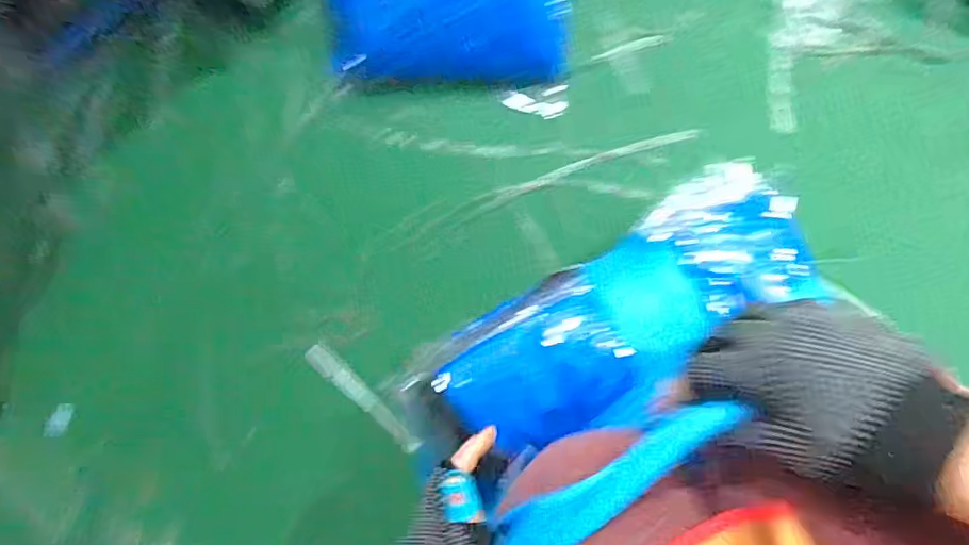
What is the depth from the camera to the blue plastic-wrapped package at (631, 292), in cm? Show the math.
Edge pixels: (446, 429), (795, 199)
Physical size across the view ≈ 30.2 cm
Apparent size = √((795 − 446)² + (429 − 199)²) = 418 px
Focal length ≈ 610 px
Depth = focal length × physical size / apparent size = 610 × 30.2 / 418 = 44.1 cm
